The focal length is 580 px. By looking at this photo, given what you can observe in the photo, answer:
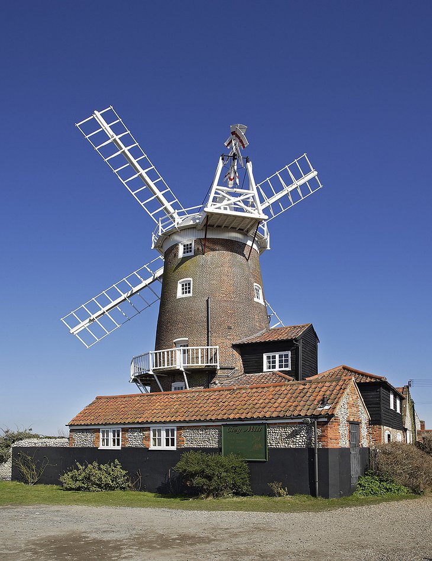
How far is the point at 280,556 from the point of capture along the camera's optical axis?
10.8 metres

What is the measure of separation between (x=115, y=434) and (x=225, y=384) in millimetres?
6780

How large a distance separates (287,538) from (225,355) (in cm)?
1837

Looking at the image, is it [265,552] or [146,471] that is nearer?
[265,552]

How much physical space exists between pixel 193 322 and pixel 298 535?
19305 mm

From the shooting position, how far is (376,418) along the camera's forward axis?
26.9 metres

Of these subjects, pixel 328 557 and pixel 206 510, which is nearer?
pixel 328 557

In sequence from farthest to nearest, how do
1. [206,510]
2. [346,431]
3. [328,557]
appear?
[346,431], [206,510], [328,557]

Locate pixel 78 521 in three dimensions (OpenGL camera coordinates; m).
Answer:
(-3.65, -6.40, -15.38)

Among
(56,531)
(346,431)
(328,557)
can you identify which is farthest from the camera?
(346,431)

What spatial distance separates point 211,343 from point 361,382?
7994 millimetres

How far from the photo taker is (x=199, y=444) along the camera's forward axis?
22297mm

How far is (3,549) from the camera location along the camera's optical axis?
38.5 feet

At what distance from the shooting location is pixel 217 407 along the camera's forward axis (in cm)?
2294

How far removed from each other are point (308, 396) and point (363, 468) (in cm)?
406

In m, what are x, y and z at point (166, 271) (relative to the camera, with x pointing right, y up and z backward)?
(-2.93, 0.54, -34.34)

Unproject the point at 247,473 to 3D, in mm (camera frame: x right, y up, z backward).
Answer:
(1122, -6846, -20531)

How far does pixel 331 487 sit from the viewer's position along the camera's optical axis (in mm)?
19219

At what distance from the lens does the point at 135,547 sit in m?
11.8

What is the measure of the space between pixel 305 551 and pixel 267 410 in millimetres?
10028

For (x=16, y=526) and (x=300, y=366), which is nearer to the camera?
(x=16, y=526)

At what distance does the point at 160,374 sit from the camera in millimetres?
31703

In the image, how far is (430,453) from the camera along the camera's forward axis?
31891 mm
